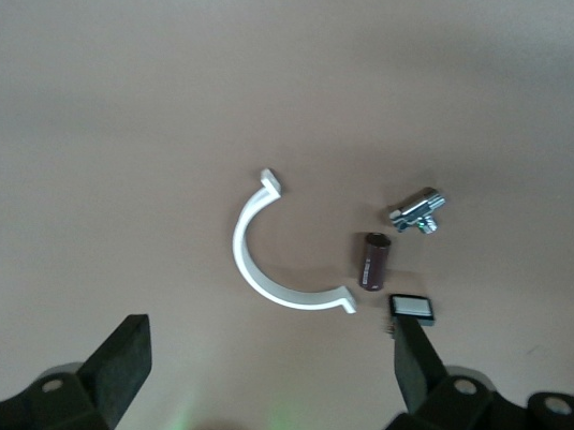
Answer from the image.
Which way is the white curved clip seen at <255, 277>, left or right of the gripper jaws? Left.
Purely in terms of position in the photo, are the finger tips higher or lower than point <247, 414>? Higher.
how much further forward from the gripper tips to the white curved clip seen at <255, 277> ~0.317 metres.
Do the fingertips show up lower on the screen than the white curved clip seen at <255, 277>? Yes.
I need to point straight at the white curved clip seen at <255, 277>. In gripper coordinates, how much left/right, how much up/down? 0.040 metres left and 0.077 metres down.
